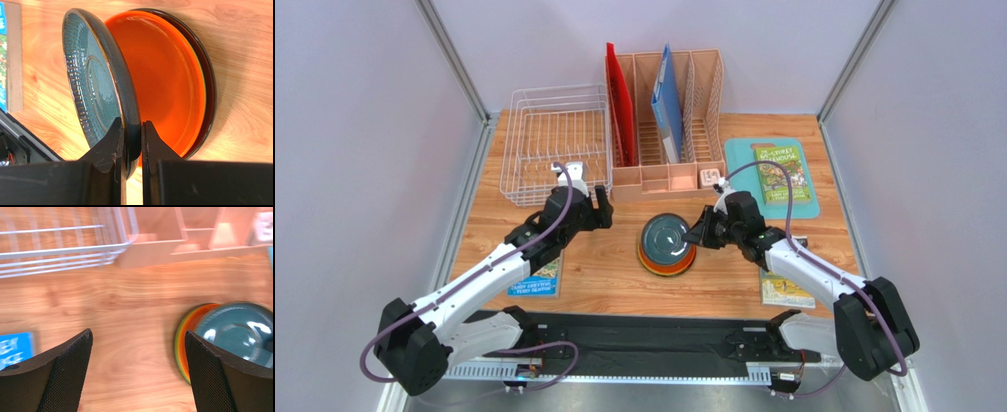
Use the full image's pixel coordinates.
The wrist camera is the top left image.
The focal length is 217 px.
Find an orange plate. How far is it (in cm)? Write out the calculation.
Pixel: (160, 75)
Edge pixels: (140, 11), (191, 146)
Size in pixels = sqrt((191 - 140)^2 + (146 - 11)^2) = 144 px
Real size: about 12.1 cm
Distance = focal length * real size / size in pixels = 217 * 12.1 / 144 = 18.2 cm
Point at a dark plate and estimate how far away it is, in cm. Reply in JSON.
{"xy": [211, 88], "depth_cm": 16.8}
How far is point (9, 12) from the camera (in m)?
0.358
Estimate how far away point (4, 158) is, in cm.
47.5
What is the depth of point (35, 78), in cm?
38.1
